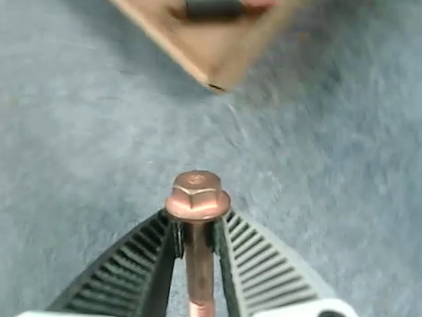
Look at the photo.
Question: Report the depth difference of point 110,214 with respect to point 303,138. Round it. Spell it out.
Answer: Four centimetres

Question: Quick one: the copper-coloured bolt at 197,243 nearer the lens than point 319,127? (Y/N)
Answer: Y

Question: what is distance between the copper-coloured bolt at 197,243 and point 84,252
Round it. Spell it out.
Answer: Nineteen centimetres

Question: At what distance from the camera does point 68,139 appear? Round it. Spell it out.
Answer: Twenty-seven centimetres

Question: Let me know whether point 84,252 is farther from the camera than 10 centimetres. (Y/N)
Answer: Y

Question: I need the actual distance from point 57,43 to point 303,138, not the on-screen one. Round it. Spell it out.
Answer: Nineteen centimetres

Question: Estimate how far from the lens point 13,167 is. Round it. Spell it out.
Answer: Twenty-nine centimetres

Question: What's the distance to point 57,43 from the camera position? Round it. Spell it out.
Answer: Twenty-six centimetres

